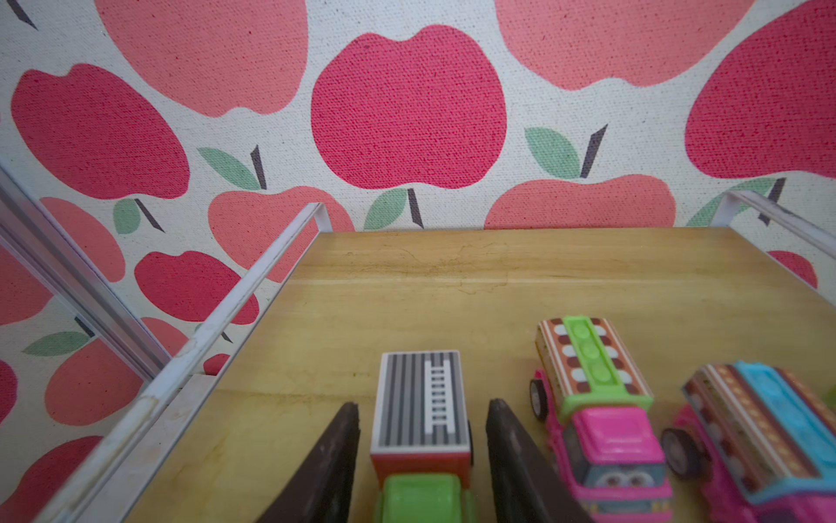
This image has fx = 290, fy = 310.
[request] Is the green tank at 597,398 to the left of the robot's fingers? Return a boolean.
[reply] False
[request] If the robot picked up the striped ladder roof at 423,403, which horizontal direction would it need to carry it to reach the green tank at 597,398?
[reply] right
